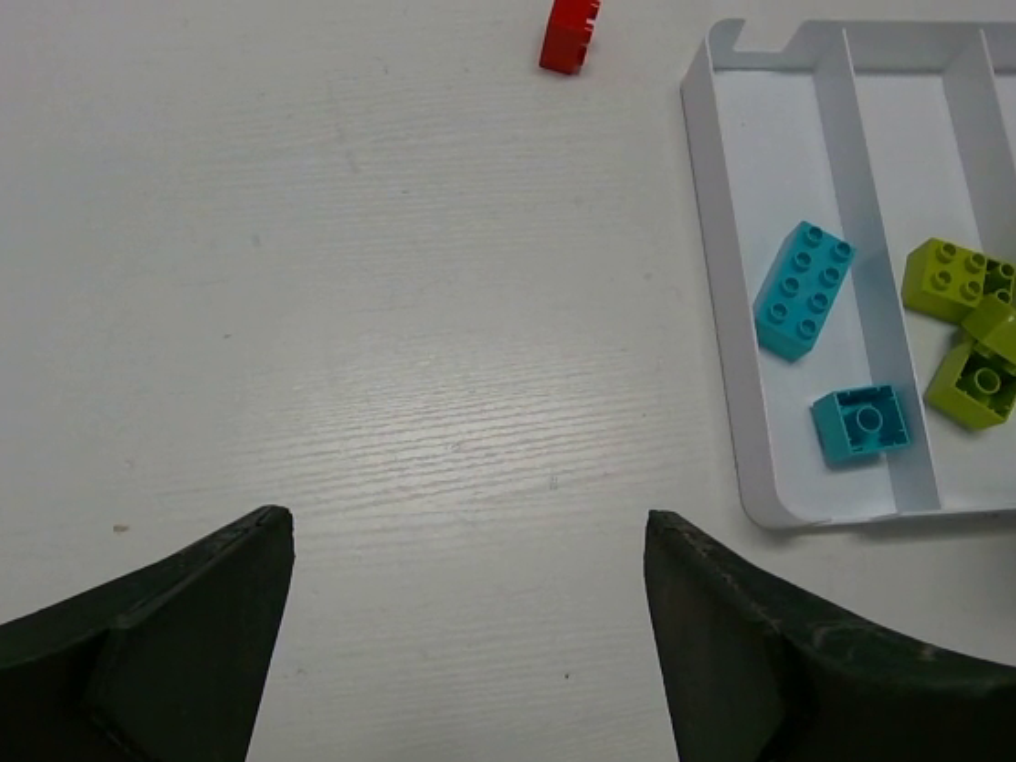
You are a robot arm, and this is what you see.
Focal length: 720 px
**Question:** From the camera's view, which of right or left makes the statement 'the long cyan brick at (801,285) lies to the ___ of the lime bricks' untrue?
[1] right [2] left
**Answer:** [1] right

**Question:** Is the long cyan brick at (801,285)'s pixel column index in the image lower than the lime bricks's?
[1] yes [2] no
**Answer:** [1] yes

